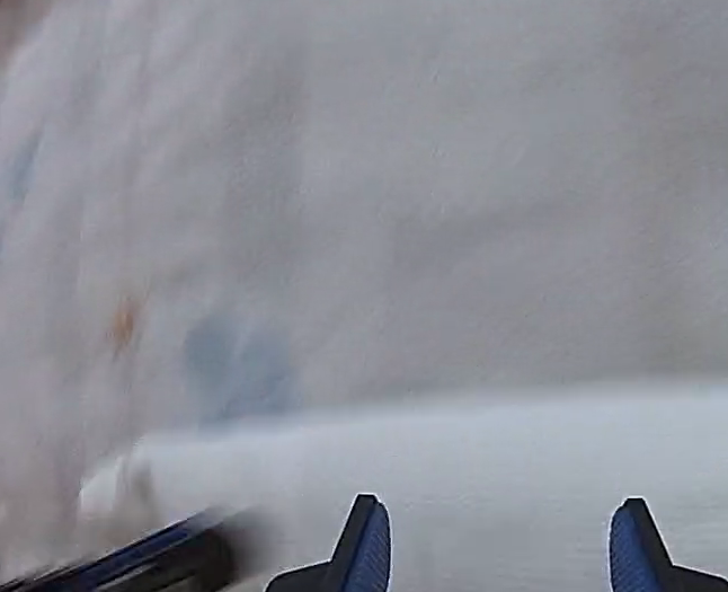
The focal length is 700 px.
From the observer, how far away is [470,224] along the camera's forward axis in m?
0.219

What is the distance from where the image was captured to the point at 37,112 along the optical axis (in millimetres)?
556

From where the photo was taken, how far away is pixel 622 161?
0.185 m

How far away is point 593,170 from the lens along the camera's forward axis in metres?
0.191

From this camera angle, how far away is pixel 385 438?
23.1 cm

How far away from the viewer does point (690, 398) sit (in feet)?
0.539

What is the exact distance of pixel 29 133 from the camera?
0.561m

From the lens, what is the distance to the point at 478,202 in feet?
0.715

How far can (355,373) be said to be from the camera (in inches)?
9.77
